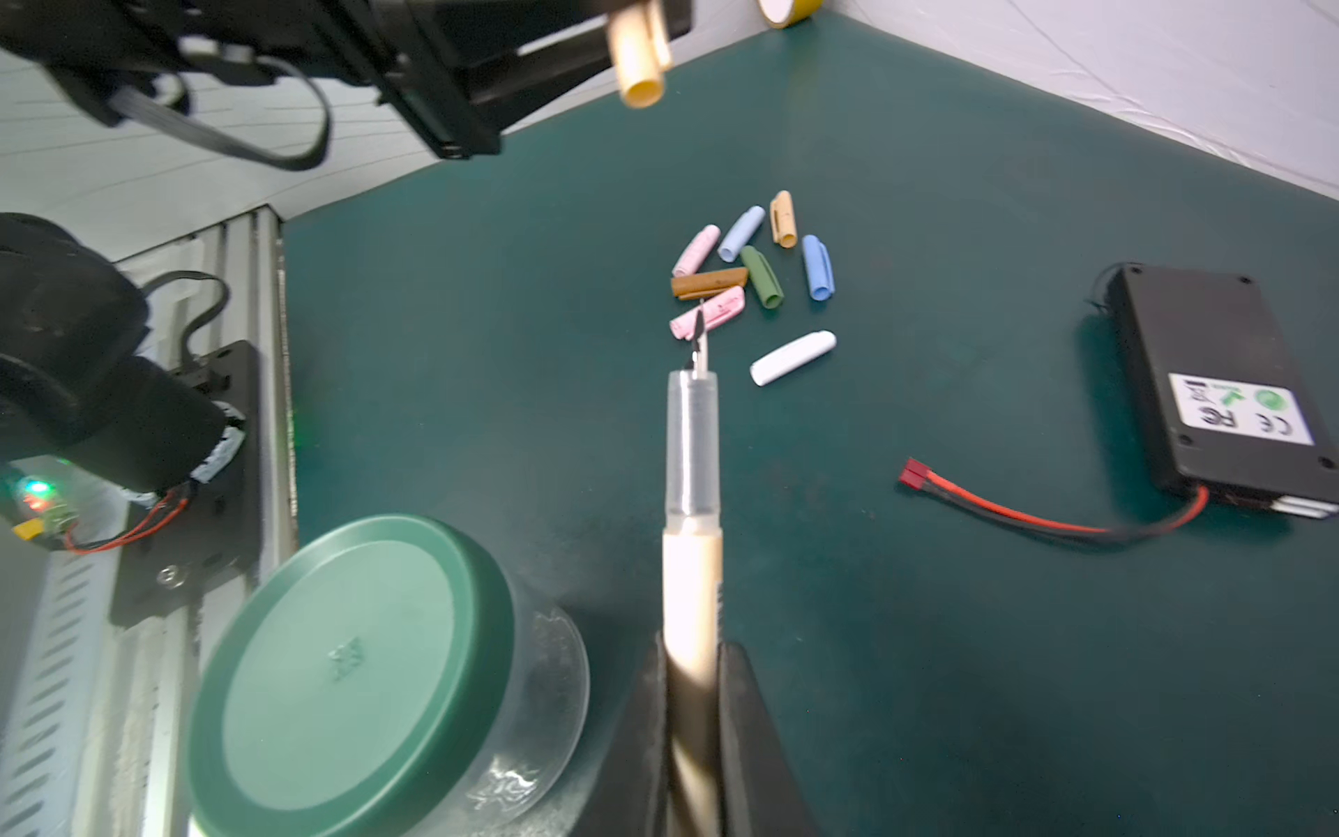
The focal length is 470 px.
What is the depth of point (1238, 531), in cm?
22.6
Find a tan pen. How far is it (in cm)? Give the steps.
Location: (690, 545)
Edge pixels: (663, 575), (722, 575)
Size in the image = 722 - 663 = 59 px
Physical size ≈ 1.1 cm
Depth = focal length · physical size / size in the image = 470 · 1.1 / 59 = 8.8 cm
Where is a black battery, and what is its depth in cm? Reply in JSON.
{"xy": [1229, 416], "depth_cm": 23.1}
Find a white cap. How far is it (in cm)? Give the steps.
Location: (816, 344)
Edge pixels: (752, 376), (833, 334)
Size in the image = √((833 - 752)² + (376 - 334)²) = 91 px
Physical size ≈ 5.9 cm
Depth = focal length · physical size / size in the image = 470 · 5.9 / 91 = 30.5 cm
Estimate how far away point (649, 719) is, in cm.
7.1
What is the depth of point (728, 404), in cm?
29.8
